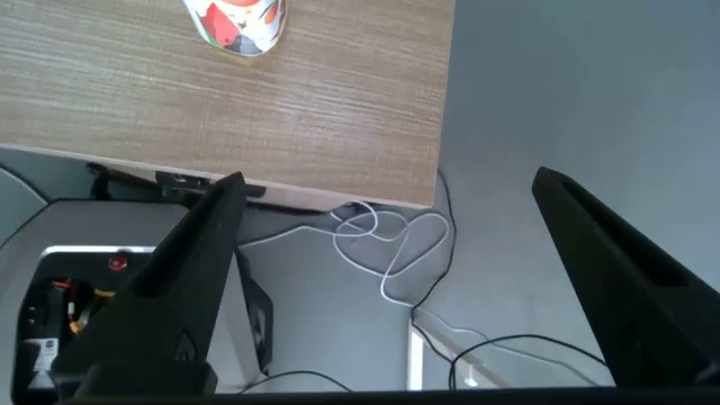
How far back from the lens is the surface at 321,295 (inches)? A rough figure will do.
45
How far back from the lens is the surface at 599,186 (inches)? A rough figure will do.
49
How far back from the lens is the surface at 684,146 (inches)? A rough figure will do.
52
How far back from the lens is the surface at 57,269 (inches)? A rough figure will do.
29
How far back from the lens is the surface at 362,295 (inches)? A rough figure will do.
45
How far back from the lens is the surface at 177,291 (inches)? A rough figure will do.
3
